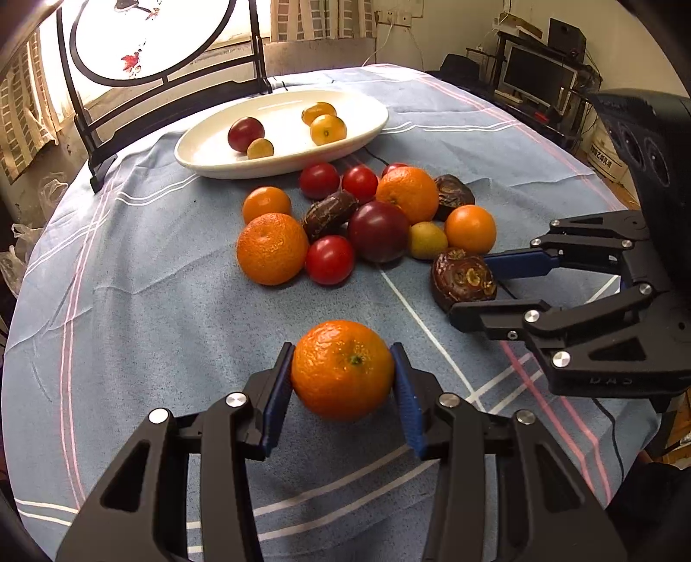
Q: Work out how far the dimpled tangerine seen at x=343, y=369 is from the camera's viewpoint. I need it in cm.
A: It's about 9.3 cm away.
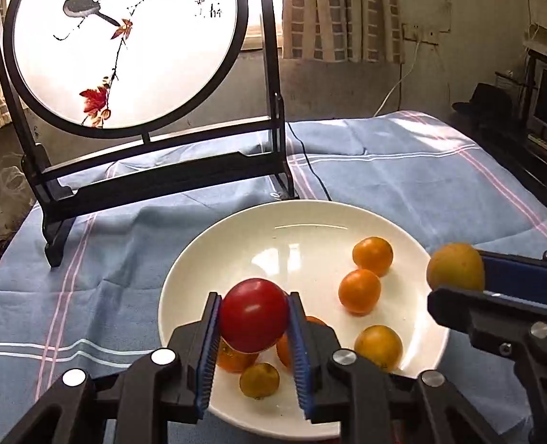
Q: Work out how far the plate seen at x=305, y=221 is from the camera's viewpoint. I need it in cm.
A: It's about 33.5 cm away.
